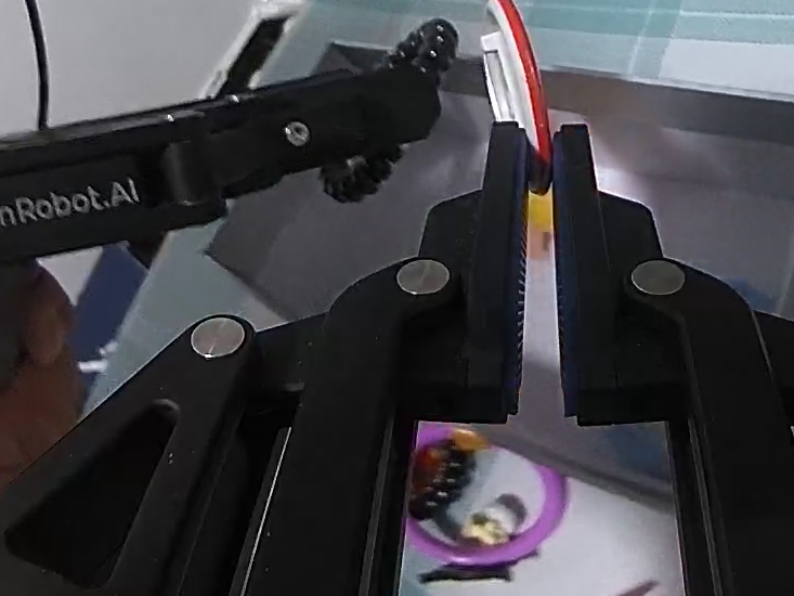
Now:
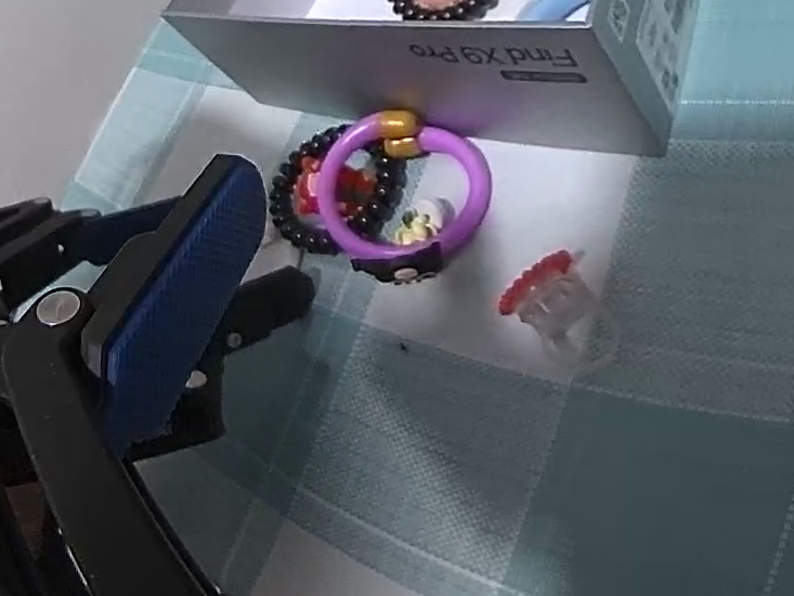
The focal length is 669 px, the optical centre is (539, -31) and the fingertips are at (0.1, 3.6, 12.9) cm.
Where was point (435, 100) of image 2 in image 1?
[519, 425]
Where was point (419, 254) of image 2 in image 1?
[489, 564]
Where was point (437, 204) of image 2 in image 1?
[508, 505]
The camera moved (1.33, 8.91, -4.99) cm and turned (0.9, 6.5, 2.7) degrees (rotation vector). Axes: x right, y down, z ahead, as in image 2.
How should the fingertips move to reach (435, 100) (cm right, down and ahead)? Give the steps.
Same point in image 1: (519, 425)
Lens distortion: too large to triangulate
Estimated depth ≈ 19.5 cm
Right of the camera = (x - centre x) · depth / focal length = (435 - 539) · 19.5 / 669 = -3.0 cm
Down from the camera = (y - centre y) · depth / focal length = (100 - (-31)) · 19.5 / 669 = 3.8 cm
From the fingertips = (right, down, depth) - fingertips = (-3.0, 3.8, 19.5) - (0.1, 3.6, 12.9) = (-3.1, 0.2, 6.6) cm
Between the fingers? no
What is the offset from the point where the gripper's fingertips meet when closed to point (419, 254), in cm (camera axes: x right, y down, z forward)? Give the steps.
Same point in image 1: (489, 564)
Lens distortion: too large to triangulate
Estimated depth ≈ 17.5 cm
Right of the camera ≈ -3.4 cm
Down from the camera ≈ 8.1 cm
From the fingertips = (right, down, depth) - fingertips = (-3.4, 8.1, 17.5) - (0.1, 3.6, 12.9) = (-3.5, 4.5, 4.6) cm
Between the fingers? no
